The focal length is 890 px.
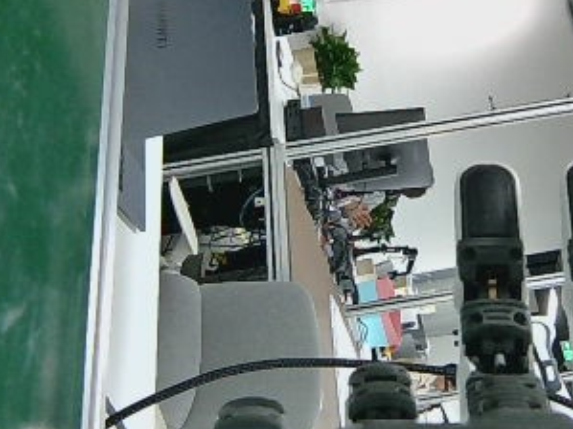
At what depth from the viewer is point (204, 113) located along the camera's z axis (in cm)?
104.8

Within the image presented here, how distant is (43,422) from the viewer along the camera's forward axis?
0.281m

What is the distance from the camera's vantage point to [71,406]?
0.299 m

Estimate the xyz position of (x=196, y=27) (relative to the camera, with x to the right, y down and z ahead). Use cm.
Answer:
(-10.9, -23.0, 111.1)

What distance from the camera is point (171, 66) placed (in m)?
1.098

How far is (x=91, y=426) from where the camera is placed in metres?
0.308

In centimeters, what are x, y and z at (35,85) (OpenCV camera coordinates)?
(-8.4, -4.4, 31.4)

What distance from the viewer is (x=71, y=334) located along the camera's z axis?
308 millimetres

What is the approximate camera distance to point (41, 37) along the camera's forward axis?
327 mm

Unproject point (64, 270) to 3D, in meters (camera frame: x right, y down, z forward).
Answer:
(-0.073, 0.019, 0.310)

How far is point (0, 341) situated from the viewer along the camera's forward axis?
0.866 ft

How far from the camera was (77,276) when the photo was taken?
31.8 centimetres
